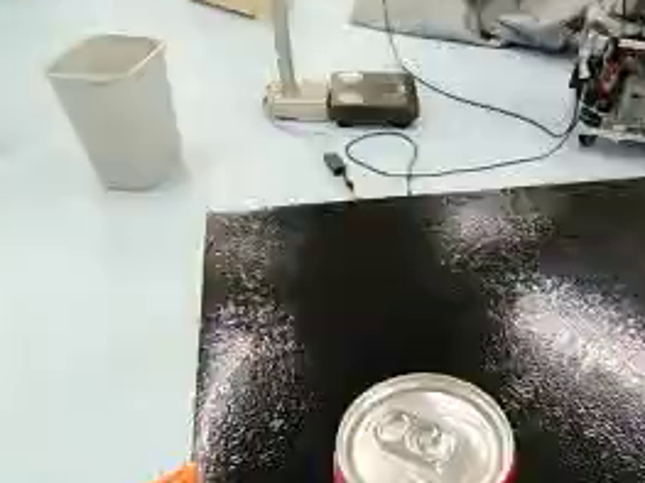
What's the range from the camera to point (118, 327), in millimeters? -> 1603
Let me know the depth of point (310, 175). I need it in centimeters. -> 219
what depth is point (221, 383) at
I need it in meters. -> 0.35
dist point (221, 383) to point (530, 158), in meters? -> 2.09
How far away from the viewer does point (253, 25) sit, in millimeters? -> 3483
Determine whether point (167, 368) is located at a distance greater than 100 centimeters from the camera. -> Yes.
